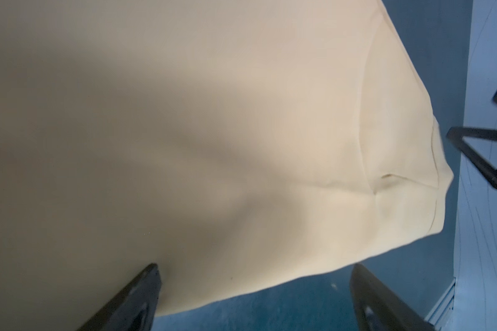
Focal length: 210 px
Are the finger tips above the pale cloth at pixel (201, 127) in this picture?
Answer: No
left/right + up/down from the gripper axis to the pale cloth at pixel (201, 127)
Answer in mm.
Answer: Left 24 mm, up 56 mm
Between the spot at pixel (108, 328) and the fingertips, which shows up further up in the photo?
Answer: The fingertips
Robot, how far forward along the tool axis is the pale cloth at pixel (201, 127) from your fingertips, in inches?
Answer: Approx. 1.4 in
